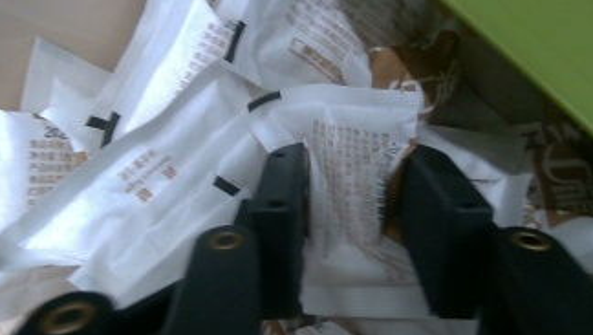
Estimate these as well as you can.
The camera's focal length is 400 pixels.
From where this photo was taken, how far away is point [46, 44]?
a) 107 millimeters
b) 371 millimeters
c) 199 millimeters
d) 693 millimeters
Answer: a
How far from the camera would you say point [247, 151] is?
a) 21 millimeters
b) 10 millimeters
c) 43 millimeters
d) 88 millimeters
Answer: d
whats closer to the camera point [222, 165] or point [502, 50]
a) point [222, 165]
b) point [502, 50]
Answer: b
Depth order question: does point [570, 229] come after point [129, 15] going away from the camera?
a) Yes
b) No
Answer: b
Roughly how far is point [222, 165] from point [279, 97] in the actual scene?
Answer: 21 millimeters
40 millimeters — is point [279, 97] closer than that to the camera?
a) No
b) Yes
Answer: a
